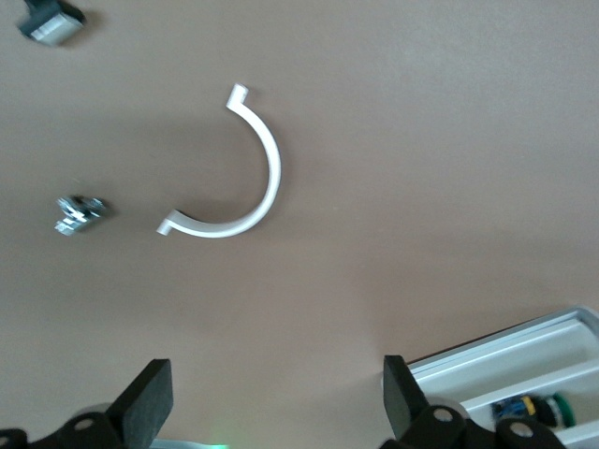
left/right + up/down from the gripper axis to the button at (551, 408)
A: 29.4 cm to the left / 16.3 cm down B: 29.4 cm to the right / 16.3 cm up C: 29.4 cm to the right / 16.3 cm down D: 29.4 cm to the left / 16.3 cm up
C

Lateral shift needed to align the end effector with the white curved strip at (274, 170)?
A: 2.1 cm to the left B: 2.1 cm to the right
A

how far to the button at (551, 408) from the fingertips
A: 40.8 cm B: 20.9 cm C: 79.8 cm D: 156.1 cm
A

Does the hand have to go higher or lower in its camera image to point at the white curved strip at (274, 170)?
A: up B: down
A

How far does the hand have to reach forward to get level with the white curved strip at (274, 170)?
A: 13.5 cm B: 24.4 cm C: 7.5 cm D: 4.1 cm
B

